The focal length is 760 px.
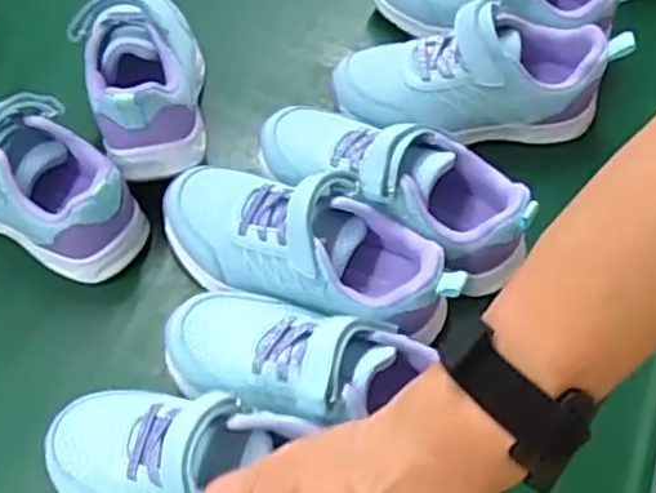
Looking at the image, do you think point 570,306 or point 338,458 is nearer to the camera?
point 570,306

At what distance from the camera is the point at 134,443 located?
38.1 centimetres

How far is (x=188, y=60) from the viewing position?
51.9 cm

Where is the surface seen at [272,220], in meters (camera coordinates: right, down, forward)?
(-0.033, -0.016, 0.452)

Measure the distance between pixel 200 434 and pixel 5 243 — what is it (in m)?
0.237

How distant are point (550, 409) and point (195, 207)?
0.885 ft

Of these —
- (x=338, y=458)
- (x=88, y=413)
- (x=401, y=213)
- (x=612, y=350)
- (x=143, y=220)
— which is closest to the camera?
(x=612, y=350)

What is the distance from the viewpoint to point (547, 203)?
0.571 meters

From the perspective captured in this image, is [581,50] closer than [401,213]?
No

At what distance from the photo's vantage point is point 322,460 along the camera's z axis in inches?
12.39

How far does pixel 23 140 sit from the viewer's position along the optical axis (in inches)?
19.00

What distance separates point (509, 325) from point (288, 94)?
0.340m

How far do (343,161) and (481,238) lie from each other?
3.90 inches

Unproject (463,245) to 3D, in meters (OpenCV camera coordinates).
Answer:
(0.080, 0.000, 0.448)

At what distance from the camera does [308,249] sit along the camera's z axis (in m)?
0.423

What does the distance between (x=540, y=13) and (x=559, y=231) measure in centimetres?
31.5

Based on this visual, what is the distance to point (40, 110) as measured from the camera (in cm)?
47.6

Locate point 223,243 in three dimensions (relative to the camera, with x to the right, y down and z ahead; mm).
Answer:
(-63, -2, 461)

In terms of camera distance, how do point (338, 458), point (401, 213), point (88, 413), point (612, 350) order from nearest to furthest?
point (612, 350)
point (338, 458)
point (88, 413)
point (401, 213)

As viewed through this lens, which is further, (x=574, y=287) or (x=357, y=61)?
(x=357, y=61)

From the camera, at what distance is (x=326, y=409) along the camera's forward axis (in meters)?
0.363

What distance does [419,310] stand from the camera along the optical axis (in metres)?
0.421

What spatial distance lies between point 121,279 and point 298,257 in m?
0.137
